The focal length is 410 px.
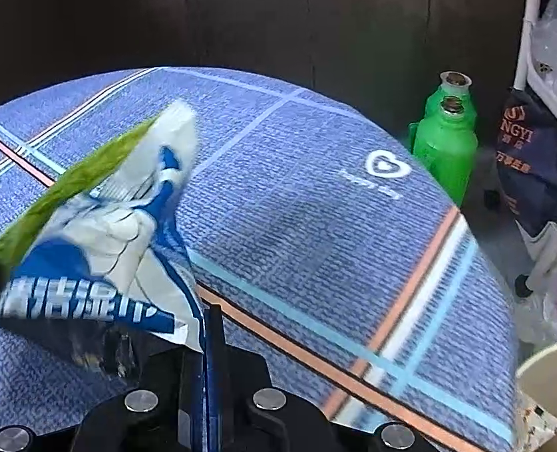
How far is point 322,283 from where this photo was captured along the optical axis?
192 mm

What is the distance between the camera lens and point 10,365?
0.162 m

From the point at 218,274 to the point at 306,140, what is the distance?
118 mm

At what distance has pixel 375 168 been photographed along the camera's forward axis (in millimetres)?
246

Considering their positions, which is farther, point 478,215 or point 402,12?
point 478,215

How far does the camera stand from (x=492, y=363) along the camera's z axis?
6.05 inches

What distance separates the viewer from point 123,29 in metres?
0.969

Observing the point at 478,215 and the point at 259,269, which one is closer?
the point at 259,269

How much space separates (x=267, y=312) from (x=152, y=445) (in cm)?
11.5

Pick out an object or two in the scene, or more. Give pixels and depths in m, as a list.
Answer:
- green bottle (446,149): 0.735 m

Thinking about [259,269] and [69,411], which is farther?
[259,269]

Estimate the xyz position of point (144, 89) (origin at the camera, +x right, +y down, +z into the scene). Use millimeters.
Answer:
(-119, -127, 345)

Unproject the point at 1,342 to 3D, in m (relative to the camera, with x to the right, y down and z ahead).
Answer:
(-0.142, 0.063, 0.171)

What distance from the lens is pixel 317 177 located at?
0.799 ft

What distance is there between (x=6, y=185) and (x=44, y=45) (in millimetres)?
780

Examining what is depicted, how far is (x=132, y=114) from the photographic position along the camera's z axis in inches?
12.56

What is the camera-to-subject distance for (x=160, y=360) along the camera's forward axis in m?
0.094

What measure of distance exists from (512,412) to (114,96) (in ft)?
1.240
